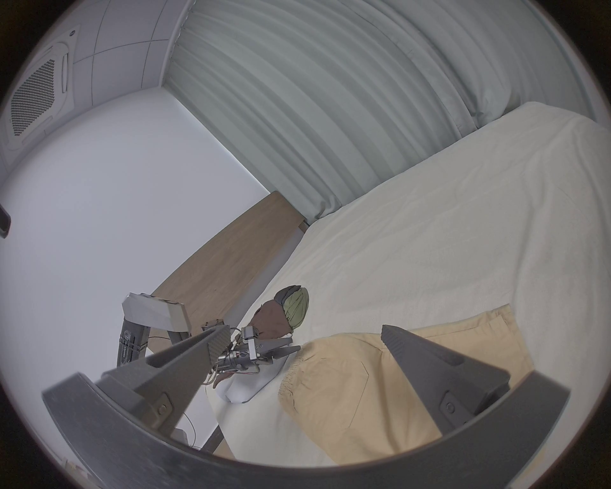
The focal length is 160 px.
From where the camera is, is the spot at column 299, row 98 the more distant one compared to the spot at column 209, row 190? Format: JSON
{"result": false}

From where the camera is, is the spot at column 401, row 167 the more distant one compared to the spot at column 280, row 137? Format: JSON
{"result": false}

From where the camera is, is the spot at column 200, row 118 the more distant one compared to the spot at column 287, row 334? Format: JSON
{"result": true}

